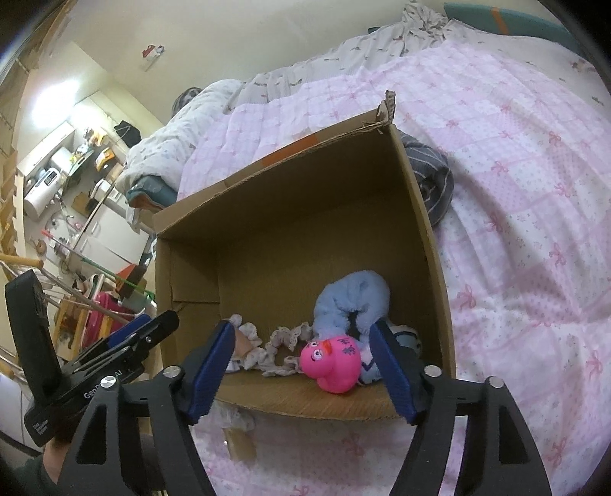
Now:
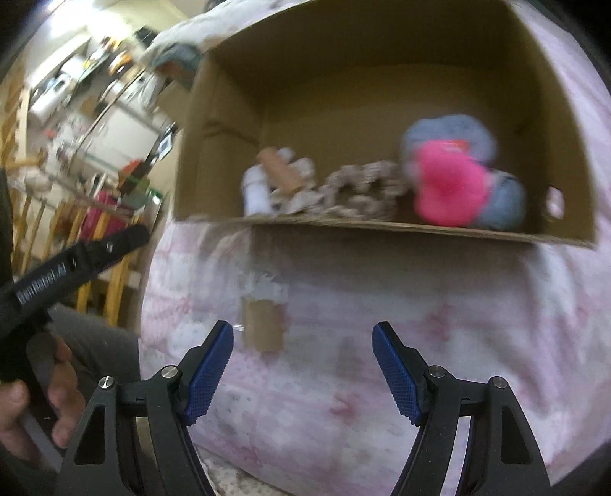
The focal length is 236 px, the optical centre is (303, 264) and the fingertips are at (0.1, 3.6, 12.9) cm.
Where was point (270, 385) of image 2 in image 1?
[251, 481]
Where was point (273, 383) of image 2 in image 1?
[253, 479]
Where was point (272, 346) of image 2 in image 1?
[249, 457]
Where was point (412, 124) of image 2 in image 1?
[322, 290]
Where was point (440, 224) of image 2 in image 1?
[331, 394]
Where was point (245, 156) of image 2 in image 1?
[209, 318]
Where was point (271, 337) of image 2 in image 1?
[247, 452]
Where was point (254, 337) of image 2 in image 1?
[236, 451]
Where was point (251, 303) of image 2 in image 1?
[229, 432]
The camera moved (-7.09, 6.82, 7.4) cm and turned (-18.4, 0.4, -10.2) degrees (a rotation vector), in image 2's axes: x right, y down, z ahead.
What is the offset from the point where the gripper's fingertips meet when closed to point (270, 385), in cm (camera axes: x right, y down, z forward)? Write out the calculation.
In image 1: (251, 481)
Lens distortion: too large to triangulate
Depth by eye ≈ 16.9 cm
Right of the camera ≈ -2.7 cm
Down from the camera ≈ 9.7 cm
Offset = (right, down, depth) - fingertips = (-2.7, 9.7, 16.9) - (0.1, 3.6, 12.9) = (-2.8, 6.1, 4.0) cm
If I closed now, would that point be between the fingertips? no
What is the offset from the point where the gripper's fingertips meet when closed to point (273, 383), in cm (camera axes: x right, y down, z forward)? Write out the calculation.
In image 1: (253, 479)
Lens distortion: too large to triangulate
Depth by eye ≈ 17.0 cm
Right of the camera ≈ -2.4 cm
Down from the camera ≈ 9.5 cm
Offset = (right, down, depth) - fingertips = (-2.4, 9.5, 17.0) - (0.1, 3.6, 12.9) = (-2.5, 5.9, 4.1) cm
If I closed now, would that point be between the fingertips? no
